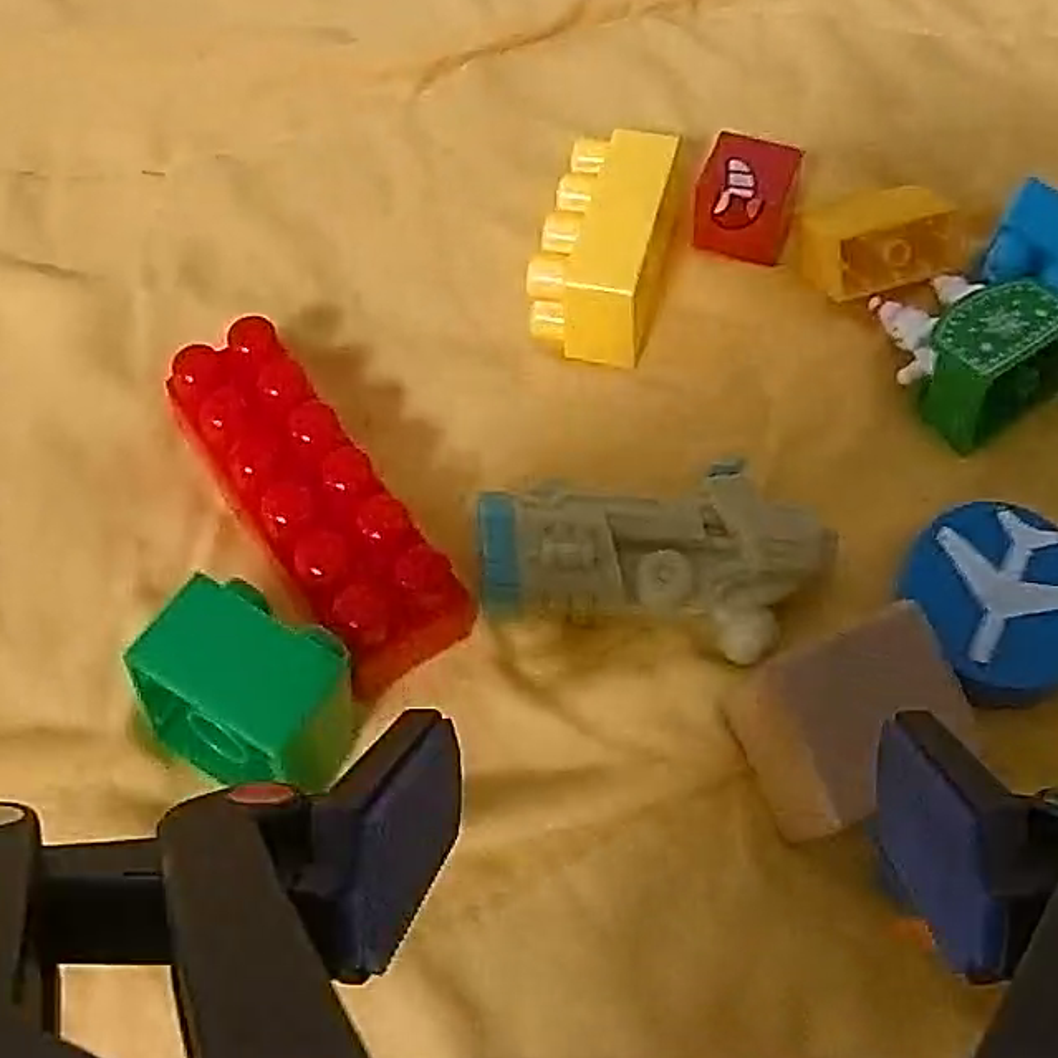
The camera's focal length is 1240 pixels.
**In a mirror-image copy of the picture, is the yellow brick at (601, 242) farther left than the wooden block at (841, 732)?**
No

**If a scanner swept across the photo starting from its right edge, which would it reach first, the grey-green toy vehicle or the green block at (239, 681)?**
The grey-green toy vehicle

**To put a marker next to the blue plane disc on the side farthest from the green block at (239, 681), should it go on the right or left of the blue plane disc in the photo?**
Right

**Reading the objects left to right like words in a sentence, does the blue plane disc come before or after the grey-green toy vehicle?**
After

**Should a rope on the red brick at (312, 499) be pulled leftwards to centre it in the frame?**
No

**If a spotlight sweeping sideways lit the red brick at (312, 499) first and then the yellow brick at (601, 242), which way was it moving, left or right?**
Right

